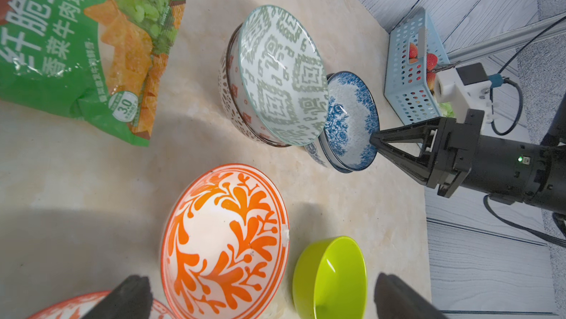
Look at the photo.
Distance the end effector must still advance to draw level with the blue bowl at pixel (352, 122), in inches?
Close to 9.3 in.

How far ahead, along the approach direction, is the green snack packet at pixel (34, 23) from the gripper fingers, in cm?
Approximately 8.4 cm.

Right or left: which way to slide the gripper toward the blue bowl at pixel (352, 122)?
Right, that's it.

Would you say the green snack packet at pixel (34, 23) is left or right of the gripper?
Confirmed: left.

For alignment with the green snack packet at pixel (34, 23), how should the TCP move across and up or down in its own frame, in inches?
To center the green snack packet at pixel (34, 23) on the tool axis, the gripper moves 4.8 in to the left and 3.3 in up.

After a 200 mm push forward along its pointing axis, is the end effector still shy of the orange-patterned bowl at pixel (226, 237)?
No

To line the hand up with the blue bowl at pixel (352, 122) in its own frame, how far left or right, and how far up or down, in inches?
The alignment correction needed for the blue bowl at pixel (352, 122) in the gripper's frame is 5.3 in to the right and 1.4 in down.

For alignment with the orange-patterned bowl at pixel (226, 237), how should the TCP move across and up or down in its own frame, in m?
It's 0.025 m to the left and 0.088 m down.

